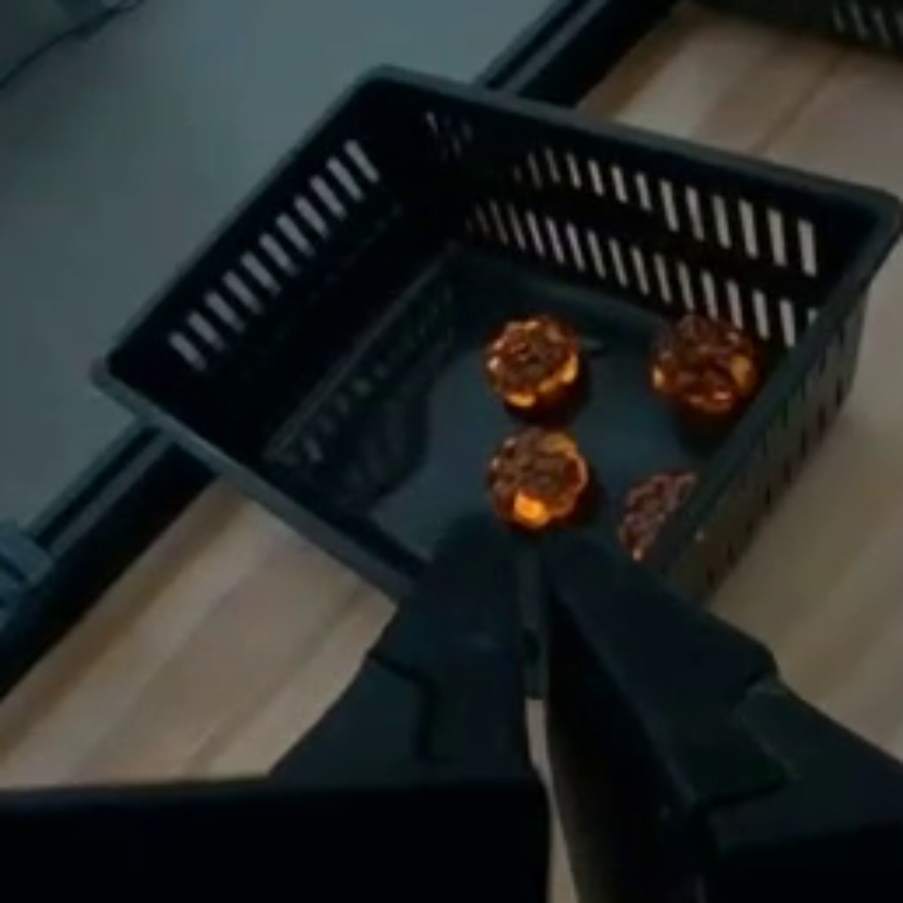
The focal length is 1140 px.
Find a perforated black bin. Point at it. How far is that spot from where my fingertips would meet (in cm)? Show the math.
Where the fingertips would meet: pixel (578, 586), depth ≈ 11.0 cm
Perforated black bin: pixel (470, 208), depth ≈ 30.6 cm
Forward = object depth − fingertip depth = 30.6 − 11.0 = 19.6 cm
Right of the fingertips ≈ -1.1 cm
Down from the fingertips ≈ -6.7 cm
Straight-line distance = √(forward² + right² + down²) = √(19.6² + (-1.1)² + (-6.7)²) = 20.7 cm
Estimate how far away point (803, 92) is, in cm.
30.8
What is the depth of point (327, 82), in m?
1.926
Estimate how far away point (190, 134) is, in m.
2.004
